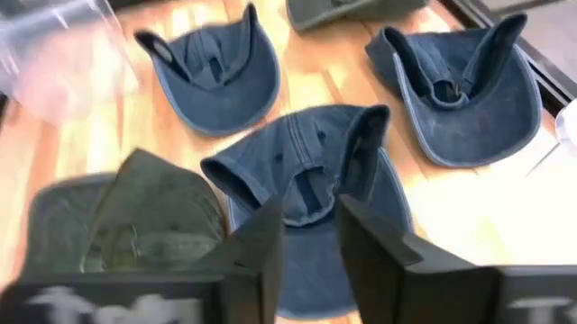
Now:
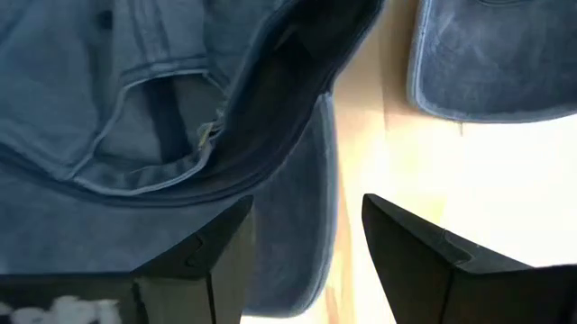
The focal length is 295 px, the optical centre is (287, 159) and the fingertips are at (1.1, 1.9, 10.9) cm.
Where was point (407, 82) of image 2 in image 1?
[427, 154]
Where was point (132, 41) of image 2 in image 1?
[295, 154]
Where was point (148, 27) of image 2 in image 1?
[300, 148]
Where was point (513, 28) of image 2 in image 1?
[471, 118]
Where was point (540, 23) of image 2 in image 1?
[484, 113]
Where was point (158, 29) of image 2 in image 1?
[304, 148]
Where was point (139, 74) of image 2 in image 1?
[298, 168]
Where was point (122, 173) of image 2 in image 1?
[291, 217]
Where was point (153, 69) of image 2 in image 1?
[304, 165]
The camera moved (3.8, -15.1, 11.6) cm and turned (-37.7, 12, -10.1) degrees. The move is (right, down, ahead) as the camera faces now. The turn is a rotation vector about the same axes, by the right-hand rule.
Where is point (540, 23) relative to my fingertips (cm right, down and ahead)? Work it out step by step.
Match in image 1: (484, 113)
Lens distortion: small
With the camera's turn undone = (484, 113) rotated by (37.7, -12, 10.1) degrees = (476, -78)
Parallax in y = -78 - 23 = -101 px
Pixels from centre = -78 - 159 = -237 px
Depth = (focal length * move down - pixels from centre * move ahead) / parallax = (295 * (-15.1) - (-237) * 11.6) / (-101) = (-4454.5 - (-2749.2)) / (-101) = -1705.3 / (-101) = 16.9 cm
Right of the camera ~ 14.7 cm
Down from the camera ~ -7.9 cm
Offset = (right, down, depth) - fingertips = (14.7, -7.9, 16.9) - (1.1, 1.9, 10.9) = (13.6, -9.8, 6.0) cm
Is that point where the fingertips would close? no
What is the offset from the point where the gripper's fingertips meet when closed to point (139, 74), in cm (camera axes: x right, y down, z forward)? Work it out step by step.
Match in image 1: (298, 168)
Lens distortion: small
With the camera's turn undone = (298, 168) rotated by (37.7, -12, 10.1) degrees = (247, -60)
Parallax in y = -60 - 74 = -134 px
Pixels from centre = -60 - 159 = -219 px
Depth = (focal length * move down - pixels from centre * move ahead) / parallax = (295 * (-15.1) - (-219) * 11.6) / (-134) = (-4454.5 - (-2540.4)) / (-134) = -1914.1 / (-134) = 14.3 cm
Right of the camera = (x - centre x) * depth / focal length = (139 - 287) * 14.3 / 295 = -7.2 cm
Down from the camera = (y - centre y) * depth / focal length = (74 - 159) * 14.3 / 295 = -4.1 cm
Offset = (right, down, depth) - fingertips = (-7.2, -4.1, 14.3) - (1.1, 1.9, 10.9) = (-8.3, -6.0, 3.4) cm
Is that point where the fingertips would close? no
